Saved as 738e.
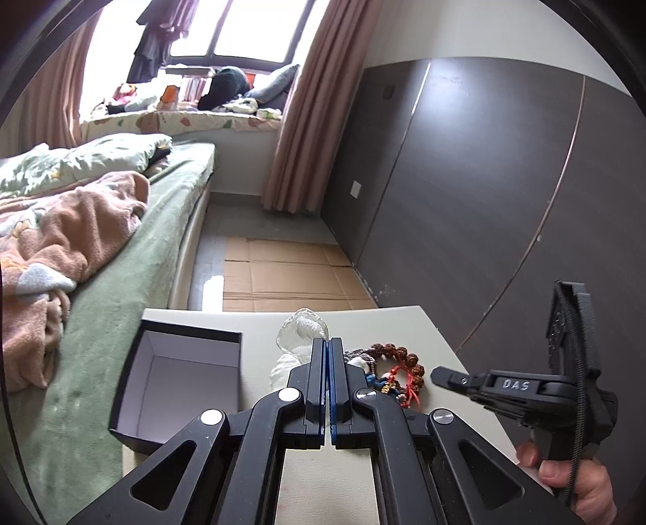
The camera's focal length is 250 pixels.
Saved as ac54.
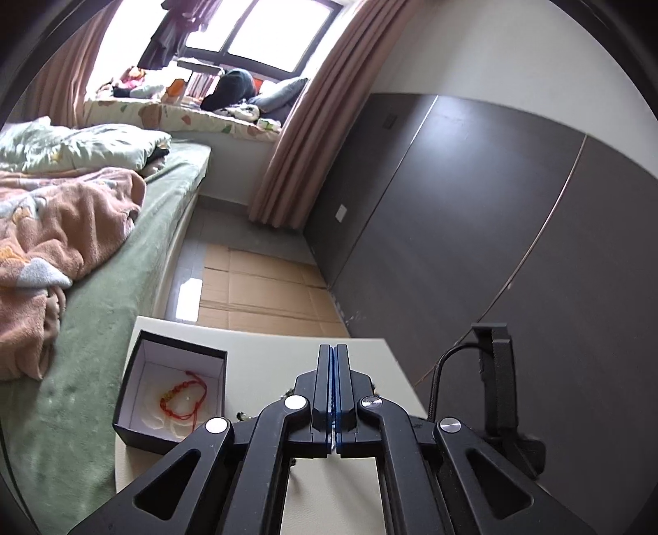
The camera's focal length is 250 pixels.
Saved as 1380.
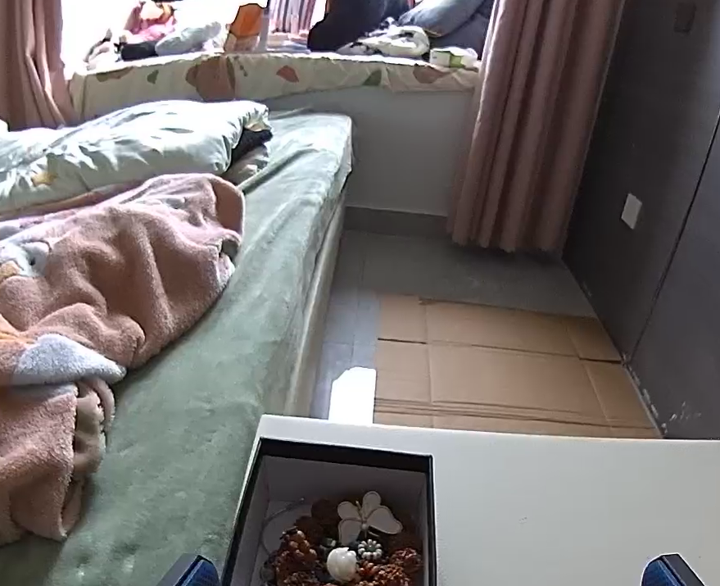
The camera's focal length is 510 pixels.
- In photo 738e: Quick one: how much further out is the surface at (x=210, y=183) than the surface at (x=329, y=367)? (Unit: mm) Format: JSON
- {"result_mm": 1300}
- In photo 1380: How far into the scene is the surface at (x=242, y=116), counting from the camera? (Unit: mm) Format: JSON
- {"result_mm": 953}
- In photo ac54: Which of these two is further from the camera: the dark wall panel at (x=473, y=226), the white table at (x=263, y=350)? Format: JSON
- {"result": "dark wall panel"}
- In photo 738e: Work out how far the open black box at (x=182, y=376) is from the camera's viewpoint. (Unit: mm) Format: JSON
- {"result_mm": 212}
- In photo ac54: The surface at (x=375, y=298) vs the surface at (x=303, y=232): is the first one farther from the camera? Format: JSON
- {"result": false}
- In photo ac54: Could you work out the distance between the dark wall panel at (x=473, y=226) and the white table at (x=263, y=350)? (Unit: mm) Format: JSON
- {"result_mm": 720}
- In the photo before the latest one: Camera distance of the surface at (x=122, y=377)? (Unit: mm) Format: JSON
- {"result_mm": 210}
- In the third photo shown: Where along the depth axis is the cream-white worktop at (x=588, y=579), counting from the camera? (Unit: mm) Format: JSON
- {"result_mm": 263}
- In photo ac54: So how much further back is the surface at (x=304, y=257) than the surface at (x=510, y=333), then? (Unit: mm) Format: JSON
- {"result_mm": 1077}
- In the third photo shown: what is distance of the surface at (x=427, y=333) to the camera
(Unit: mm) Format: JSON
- {"result_mm": 1333}
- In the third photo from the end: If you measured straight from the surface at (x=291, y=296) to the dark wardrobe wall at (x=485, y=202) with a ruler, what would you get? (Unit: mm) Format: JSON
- {"result_mm": 832}
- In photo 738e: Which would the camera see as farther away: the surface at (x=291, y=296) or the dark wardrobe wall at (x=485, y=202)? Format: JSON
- {"result": "surface at (x=291, y=296)"}
